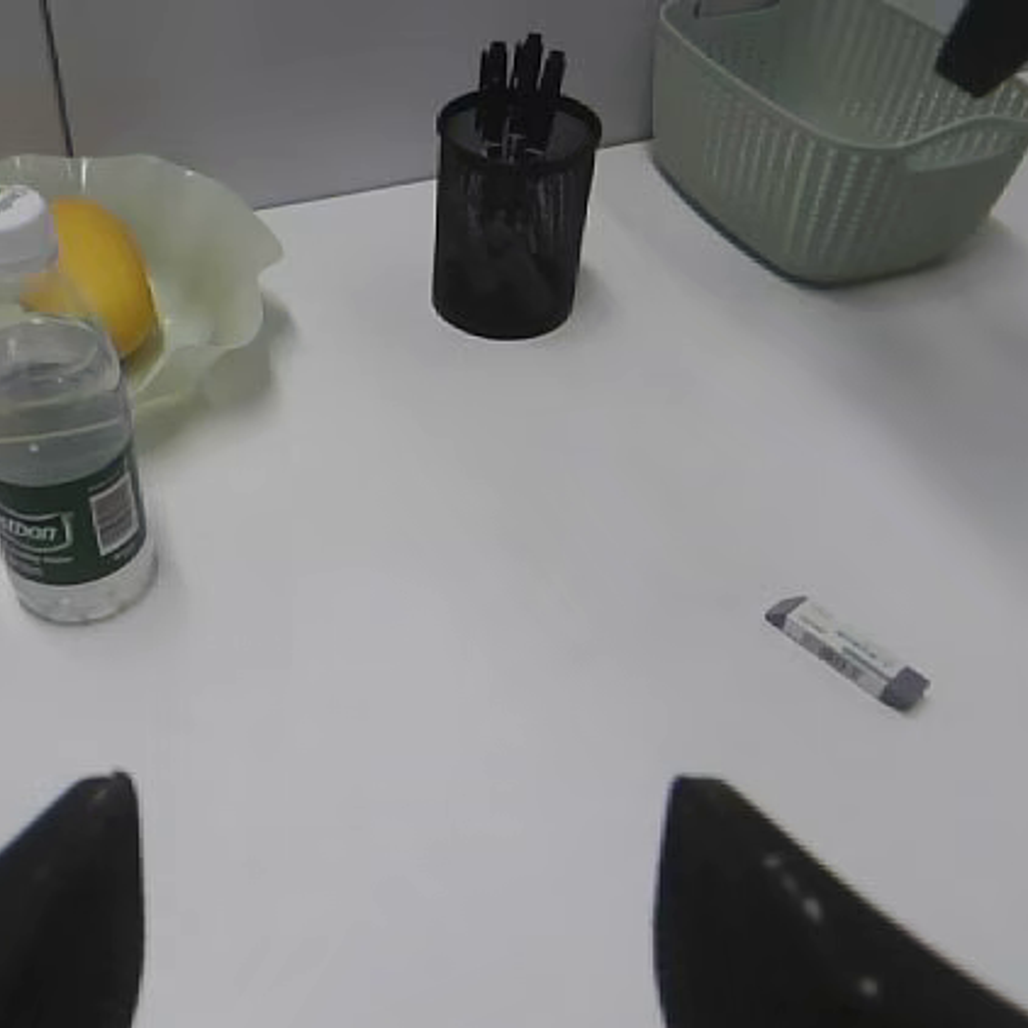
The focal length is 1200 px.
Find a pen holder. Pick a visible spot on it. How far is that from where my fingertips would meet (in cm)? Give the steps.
Where the fingertips would meet: pixel (393, 856), depth ~ 12.0 cm
Pen holder: pixel (507, 200), depth ~ 58.1 cm
Forward = object depth - fingertip depth = 58.1 - 12.0 = 46.1 cm
Right of the fingertips ~ 6.4 cm
Down from the fingertips ~ -19.6 cm
Total distance = sqrt(forward**2 + right**2 + down**2) = sqrt(46.1**2 + 6.4**2 + (-19.6)**2) = 50.5 cm
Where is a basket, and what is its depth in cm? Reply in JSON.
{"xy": [892, 169], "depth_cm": 60.7}
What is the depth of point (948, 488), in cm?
55.4
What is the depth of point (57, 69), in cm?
62.9
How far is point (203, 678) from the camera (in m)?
0.47
